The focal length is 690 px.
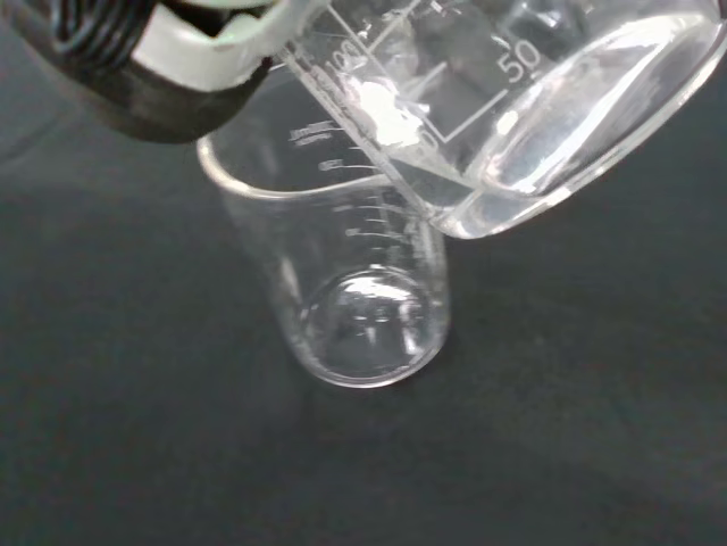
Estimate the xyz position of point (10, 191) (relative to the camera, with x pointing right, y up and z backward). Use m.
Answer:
(-0.187, 0.043, -0.369)

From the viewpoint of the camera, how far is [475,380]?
0.25 metres

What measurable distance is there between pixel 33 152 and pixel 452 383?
277 millimetres

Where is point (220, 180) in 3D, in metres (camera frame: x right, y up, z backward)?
(-0.041, 0.027, -0.196)

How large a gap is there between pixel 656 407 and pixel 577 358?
1.18 inches

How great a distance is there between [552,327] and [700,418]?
57 mm

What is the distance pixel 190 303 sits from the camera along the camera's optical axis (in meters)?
0.30

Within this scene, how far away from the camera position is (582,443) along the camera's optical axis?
22.9 cm

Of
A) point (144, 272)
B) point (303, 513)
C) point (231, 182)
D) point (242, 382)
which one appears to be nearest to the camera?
point (231, 182)

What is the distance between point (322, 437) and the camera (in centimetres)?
24.5

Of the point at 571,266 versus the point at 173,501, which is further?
the point at 571,266

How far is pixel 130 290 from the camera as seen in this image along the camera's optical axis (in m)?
0.31

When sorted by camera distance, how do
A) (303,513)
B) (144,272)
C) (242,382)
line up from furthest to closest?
(144,272) > (242,382) > (303,513)

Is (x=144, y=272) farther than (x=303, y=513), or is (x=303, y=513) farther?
(x=144, y=272)

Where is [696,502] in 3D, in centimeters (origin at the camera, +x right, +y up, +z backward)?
(10.0, -6.9, -21.2)

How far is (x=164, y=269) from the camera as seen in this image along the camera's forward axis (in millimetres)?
312

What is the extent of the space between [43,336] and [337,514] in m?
0.15

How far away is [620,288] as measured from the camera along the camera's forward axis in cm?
26.7

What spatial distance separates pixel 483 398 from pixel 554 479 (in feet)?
0.12

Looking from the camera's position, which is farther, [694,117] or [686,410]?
[694,117]

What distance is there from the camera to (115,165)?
369 mm

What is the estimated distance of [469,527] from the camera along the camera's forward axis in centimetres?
21.7

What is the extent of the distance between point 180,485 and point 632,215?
0.20 metres
